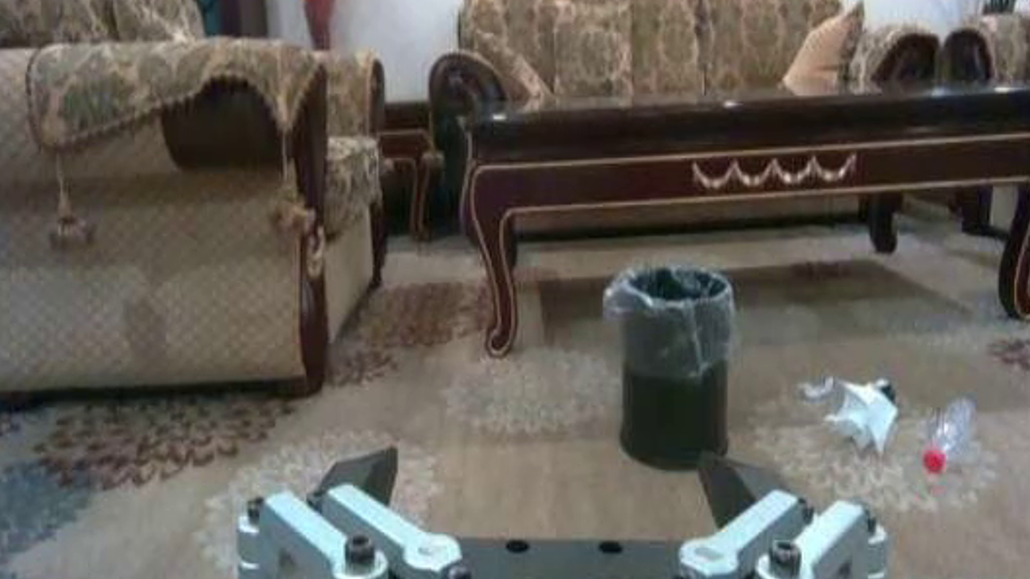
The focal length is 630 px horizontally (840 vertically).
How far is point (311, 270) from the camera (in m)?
1.551
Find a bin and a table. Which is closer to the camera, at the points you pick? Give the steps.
Bin: at (673, 363), depth ≈ 118.4 cm
Table: at (763, 154), depth ≈ 169.3 cm
Depths: 118.4 < 169.3
Answer: bin
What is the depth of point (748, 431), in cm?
133.5
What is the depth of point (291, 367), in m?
1.539
